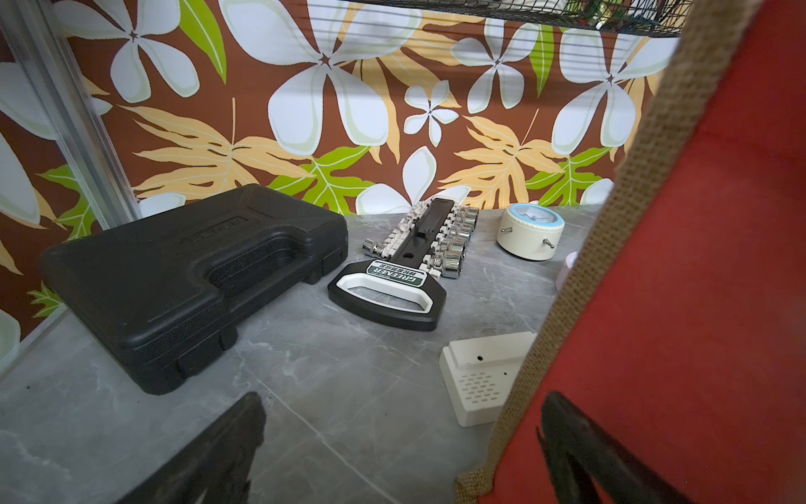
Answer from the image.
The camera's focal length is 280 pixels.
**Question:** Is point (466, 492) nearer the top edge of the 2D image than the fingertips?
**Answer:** No.

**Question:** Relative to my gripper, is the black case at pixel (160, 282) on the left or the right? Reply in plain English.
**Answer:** Measured against the claw, the black case at pixel (160, 282) lies left.

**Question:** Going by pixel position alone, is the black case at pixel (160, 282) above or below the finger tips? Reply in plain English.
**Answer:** The black case at pixel (160, 282) appears above the finger tips in the image.

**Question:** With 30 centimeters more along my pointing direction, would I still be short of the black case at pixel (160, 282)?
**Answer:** no

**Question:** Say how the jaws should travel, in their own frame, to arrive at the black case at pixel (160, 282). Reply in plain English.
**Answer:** Measured from the fingertips in the gripper frame, the black case at pixel (160, 282) lies 19.8 centimeters left, 4.0 centimeters down and 13.4 centimeters forward.

